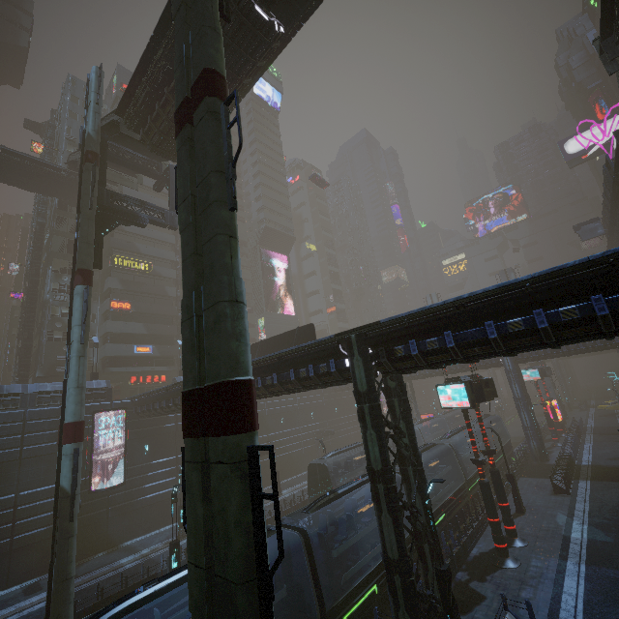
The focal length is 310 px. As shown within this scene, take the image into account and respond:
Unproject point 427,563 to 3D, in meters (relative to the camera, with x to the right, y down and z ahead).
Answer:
(4.92, 10.62, 12.95)

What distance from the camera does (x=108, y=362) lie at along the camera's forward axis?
38312 millimetres

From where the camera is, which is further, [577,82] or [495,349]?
[577,82]

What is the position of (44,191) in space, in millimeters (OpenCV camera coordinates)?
(-32238, -14439, 37719)

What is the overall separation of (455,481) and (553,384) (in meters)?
39.4

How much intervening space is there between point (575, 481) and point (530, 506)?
709cm

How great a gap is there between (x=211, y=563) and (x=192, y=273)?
6571mm

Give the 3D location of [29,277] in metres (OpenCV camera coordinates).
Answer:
(-33.78, -3.91, 37.34)

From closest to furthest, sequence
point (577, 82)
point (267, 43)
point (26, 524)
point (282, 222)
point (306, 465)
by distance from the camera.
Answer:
point (267, 43) → point (26, 524) → point (306, 465) → point (282, 222) → point (577, 82)

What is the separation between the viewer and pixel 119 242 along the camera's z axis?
43219 millimetres

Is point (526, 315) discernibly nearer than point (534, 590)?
Yes

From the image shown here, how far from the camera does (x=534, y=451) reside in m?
32.5

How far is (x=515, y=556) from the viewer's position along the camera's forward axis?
1656 centimetres

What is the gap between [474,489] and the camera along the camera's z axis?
24.0 metres

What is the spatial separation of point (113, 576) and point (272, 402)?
77.3ft

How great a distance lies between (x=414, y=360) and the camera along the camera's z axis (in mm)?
11914

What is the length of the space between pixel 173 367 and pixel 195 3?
135ft

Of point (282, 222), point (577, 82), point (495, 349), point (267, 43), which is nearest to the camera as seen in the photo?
point (495, 349)

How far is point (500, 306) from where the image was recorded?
384 inches

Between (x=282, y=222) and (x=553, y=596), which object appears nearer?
(x=553, y=596)

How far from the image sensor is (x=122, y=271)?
140 feet

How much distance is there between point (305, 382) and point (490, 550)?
1461 centimetres

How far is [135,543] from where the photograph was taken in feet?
86.5
